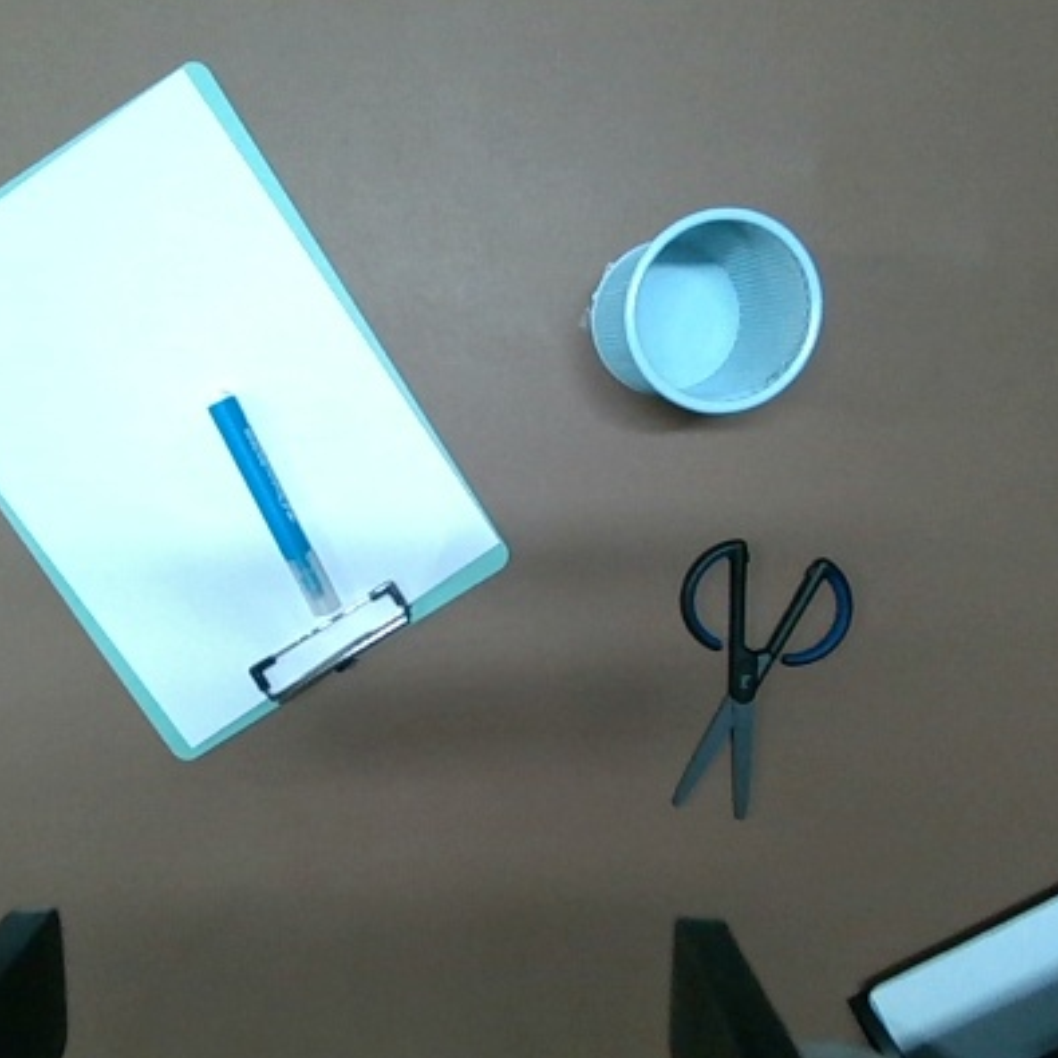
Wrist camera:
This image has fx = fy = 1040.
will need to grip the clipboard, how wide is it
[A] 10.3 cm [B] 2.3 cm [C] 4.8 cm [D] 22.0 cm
D
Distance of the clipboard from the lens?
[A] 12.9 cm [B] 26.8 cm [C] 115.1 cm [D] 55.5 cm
D
